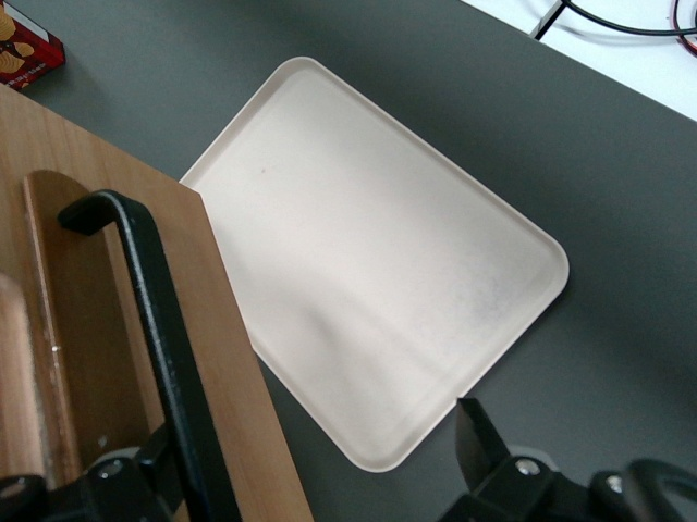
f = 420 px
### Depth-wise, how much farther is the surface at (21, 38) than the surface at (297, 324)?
Around 10.6 centimetres deeper.

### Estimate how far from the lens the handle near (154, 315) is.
Estimated at 13.0 centimetres.

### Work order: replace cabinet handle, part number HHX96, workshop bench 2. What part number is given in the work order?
Part number HHX96

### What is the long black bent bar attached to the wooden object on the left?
It looks like a handle.

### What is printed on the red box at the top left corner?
It has a picture of round, golden-brown snacks that look like crackers or biscuits.

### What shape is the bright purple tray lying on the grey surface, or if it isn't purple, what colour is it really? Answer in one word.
White

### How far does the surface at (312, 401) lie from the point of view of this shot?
Around 40.7 centimetres.

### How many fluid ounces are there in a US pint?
There are 16 US fluid ounces in a US pint.

